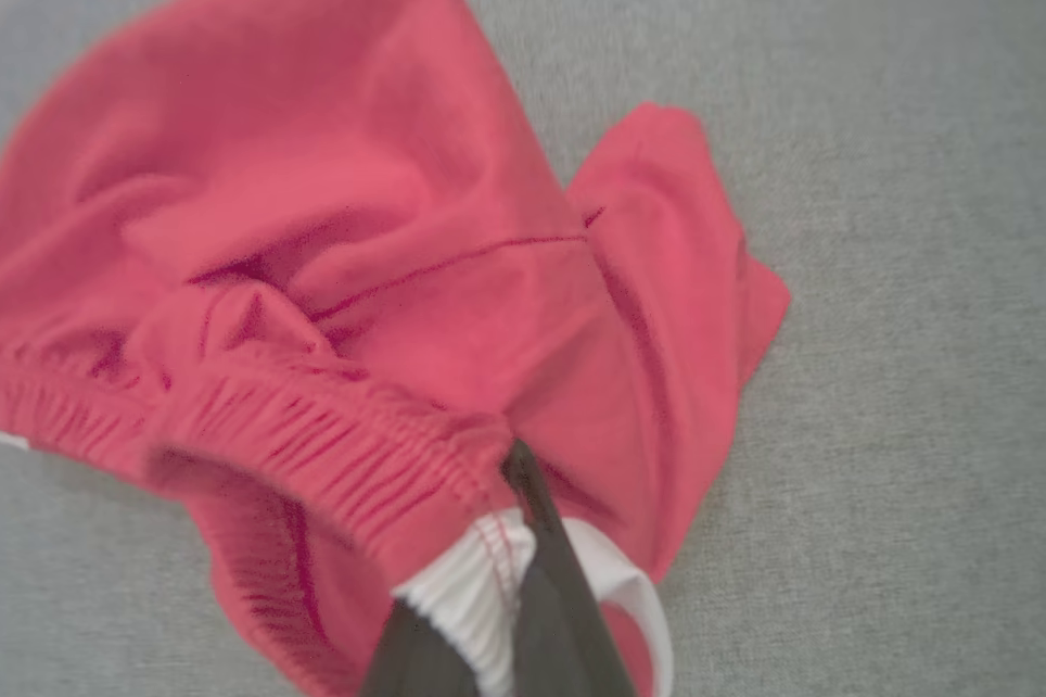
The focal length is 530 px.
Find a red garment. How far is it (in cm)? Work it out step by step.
Location: (286, 264)
Edges: (61, 77), (680, 543)
Size in pixels = sqrt((680 - 61)^2 + (543 - 77)^2) = 775 px
Physical size: about 19.4 cm
Depth = focal length * physical size / size in pixels = 530 * 19.4 / 775 = 13.3 cm
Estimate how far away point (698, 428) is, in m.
0.124
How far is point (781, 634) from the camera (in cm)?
14.9
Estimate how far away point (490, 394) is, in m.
0.105
